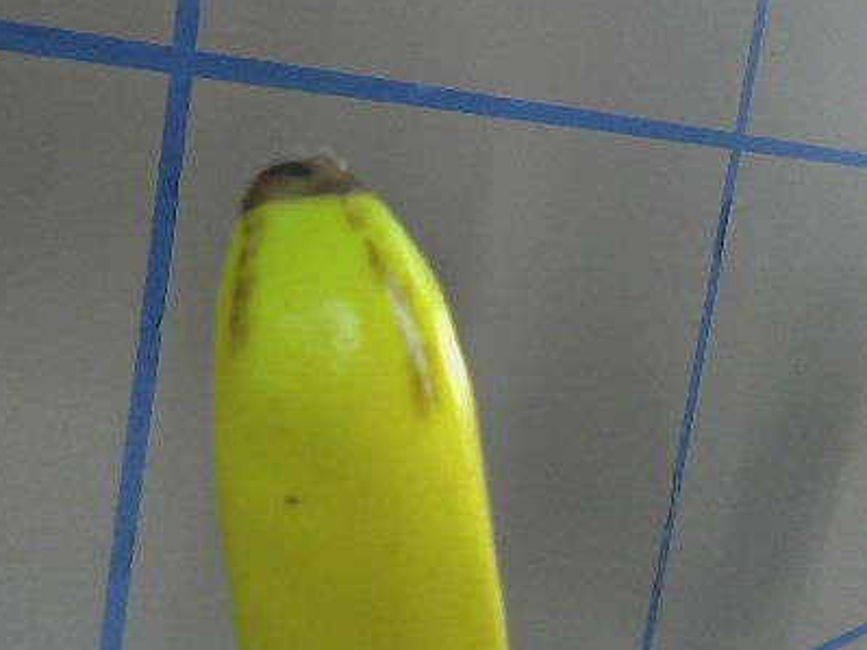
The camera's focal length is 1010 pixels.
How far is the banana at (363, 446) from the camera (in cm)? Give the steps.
True size ≈ 3.7 cm
Edges: (217, 466), (476, 432)
Size in the image = √((476 − 217)² + (466 − 432)²) = 261 px
Depth = focal length × true size ÷ size in the image = 1010 × 3.7 ÷ 261 = 14.3 cm
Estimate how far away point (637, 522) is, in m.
0.624
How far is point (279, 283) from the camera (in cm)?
14.2
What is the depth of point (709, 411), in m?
0.652
